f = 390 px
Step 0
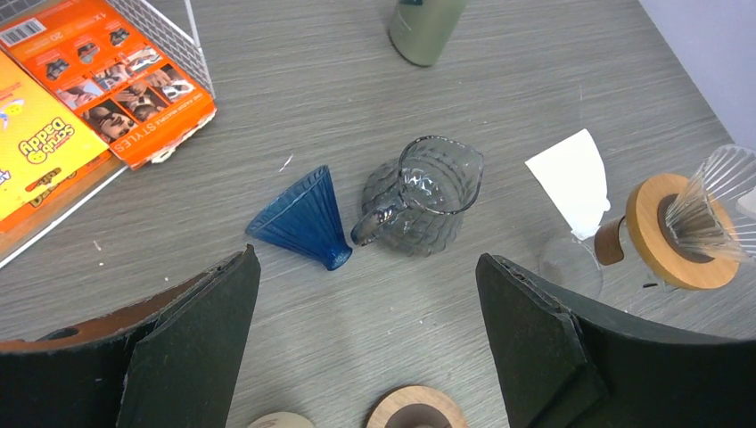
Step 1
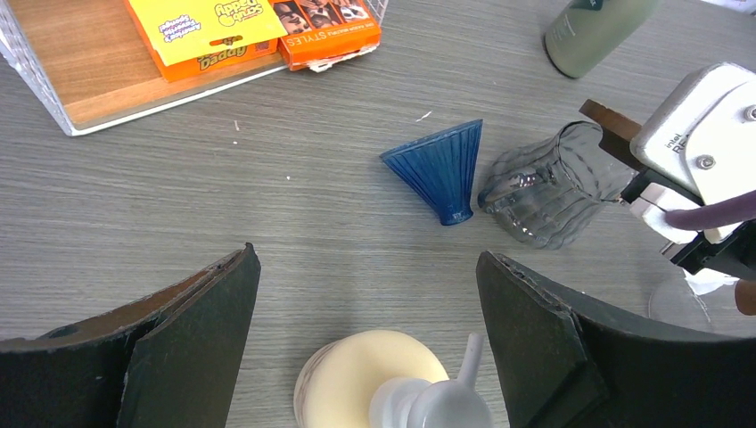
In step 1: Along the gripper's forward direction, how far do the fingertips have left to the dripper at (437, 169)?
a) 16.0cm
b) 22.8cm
a

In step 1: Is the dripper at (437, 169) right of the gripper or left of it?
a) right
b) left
a

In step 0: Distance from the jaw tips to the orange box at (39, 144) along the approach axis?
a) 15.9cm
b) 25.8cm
a

